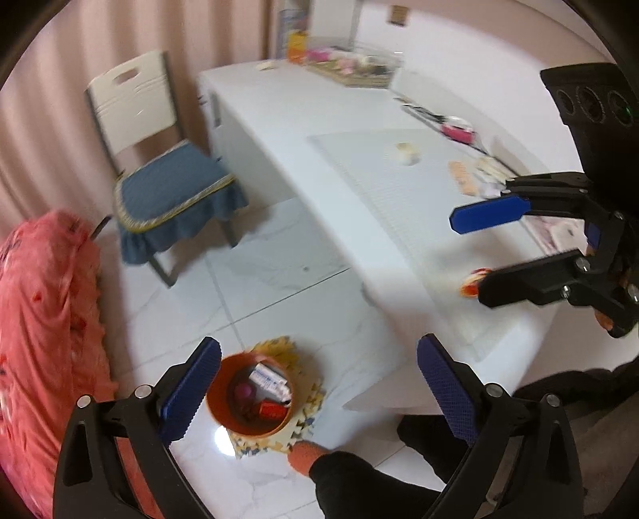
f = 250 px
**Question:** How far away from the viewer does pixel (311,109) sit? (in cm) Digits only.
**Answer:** 47.4

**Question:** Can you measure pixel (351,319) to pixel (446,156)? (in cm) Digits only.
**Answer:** 72.4

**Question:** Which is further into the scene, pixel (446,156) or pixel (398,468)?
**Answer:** pixel (398,468)

